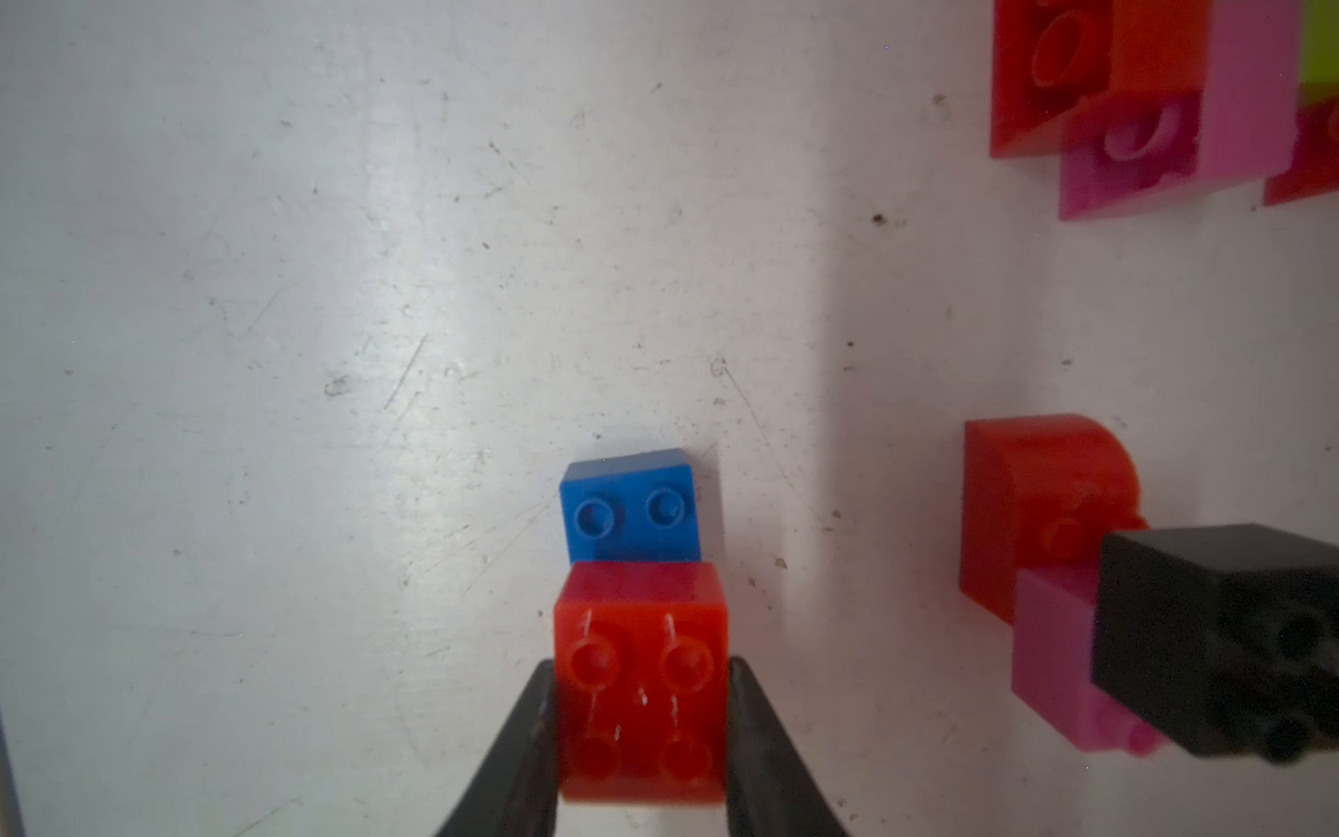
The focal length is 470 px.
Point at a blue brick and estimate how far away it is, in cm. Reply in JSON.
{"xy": [629, 510], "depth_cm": 11.1}
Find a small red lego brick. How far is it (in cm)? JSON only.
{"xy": [641, 731], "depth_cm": 8.4}
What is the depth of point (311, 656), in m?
0.135
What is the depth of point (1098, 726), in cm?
9.9
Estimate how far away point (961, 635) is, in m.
0.143
